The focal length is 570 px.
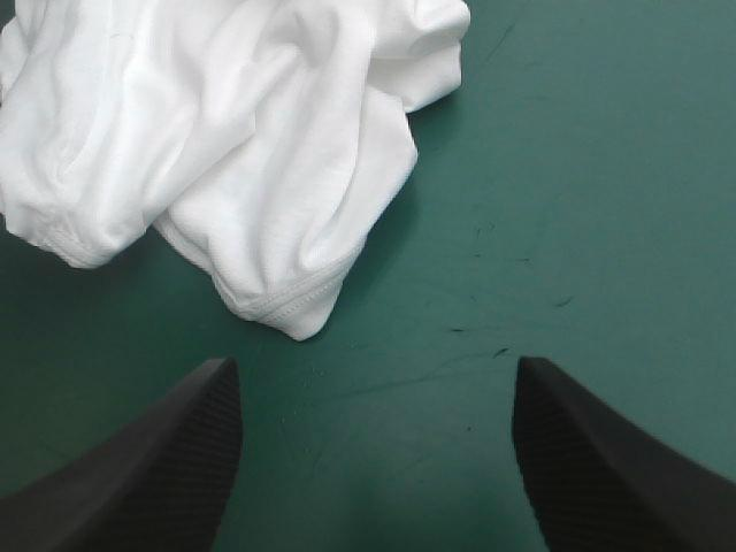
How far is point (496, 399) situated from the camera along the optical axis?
0.713ft

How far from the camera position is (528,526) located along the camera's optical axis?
0.652ft

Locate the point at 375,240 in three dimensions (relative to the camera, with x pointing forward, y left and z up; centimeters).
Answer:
(25.1, -0.4, 0.4)

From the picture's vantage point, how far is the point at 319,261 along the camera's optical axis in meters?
0.216

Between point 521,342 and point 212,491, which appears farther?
point 521,342

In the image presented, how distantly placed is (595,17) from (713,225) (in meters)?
0.122

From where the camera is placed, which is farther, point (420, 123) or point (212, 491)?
point (420, 123)

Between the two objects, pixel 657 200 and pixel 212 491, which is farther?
pixel 657 200

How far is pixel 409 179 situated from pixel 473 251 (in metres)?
0.046

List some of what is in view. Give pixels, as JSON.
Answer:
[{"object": "T-shirt", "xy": [229, 151]}]

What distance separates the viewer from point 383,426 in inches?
8.57

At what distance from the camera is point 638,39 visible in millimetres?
280

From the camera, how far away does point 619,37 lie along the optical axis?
0.282 meters

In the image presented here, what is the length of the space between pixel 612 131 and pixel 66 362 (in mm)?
261

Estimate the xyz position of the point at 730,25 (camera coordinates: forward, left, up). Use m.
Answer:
(0.278, -0.177, 0.108)

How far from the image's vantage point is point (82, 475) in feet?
0.251

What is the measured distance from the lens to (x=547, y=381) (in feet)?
0.343

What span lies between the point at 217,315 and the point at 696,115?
231 mm
